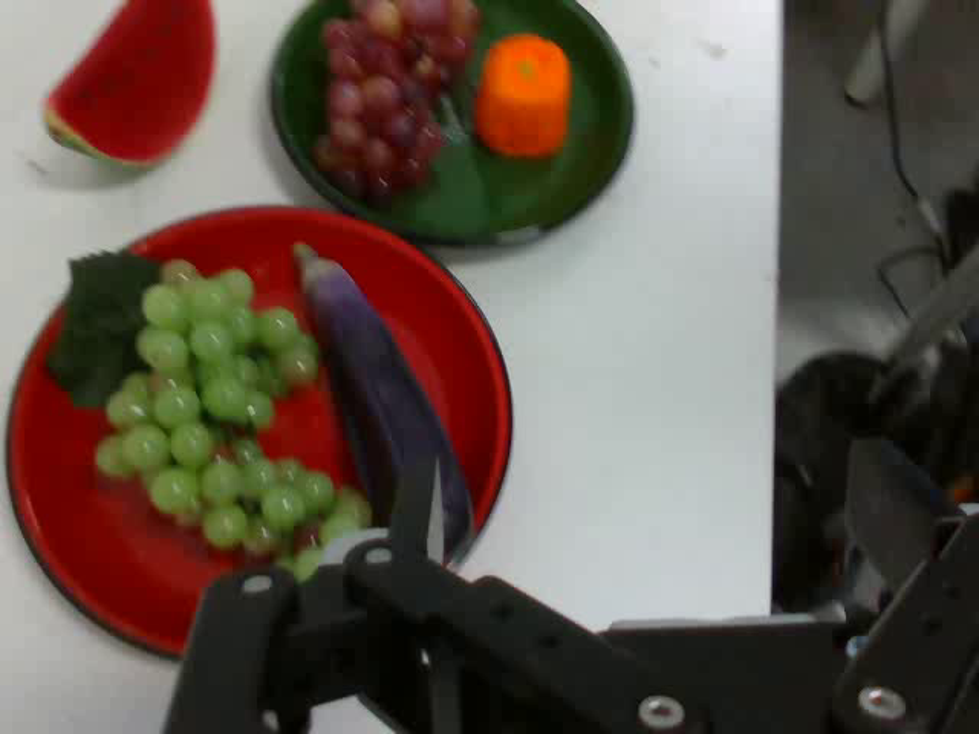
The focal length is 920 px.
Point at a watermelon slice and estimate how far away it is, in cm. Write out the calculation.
Pixel: (130, 100)
Opposite edges: (97, 42), (194, 121)
Apparent size = sqrt((194 - 97)^2 + (121 - 42)^2) = 125 px
Physical size: about 7.5 cm
Distance from the camera = focal length * physical size / apparent size = 920 * 7.5 / 125 = 55.2 cm
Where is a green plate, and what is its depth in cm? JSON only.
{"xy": [484, 198], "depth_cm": 57.1}
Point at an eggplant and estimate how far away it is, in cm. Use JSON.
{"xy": [392, 427], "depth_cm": 45.1}
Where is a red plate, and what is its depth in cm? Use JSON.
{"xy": [133, 572], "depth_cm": 44.7}
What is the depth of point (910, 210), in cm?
133.9
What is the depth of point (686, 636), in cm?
11.5
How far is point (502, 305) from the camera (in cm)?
54.1
